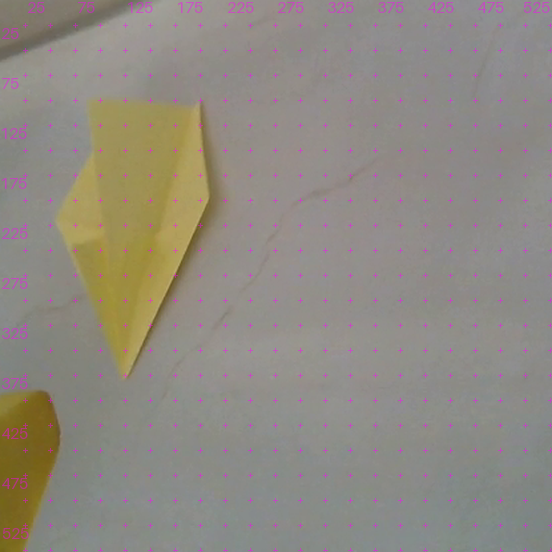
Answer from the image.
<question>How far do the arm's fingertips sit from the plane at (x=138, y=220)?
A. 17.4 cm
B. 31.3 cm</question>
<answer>B</answer>
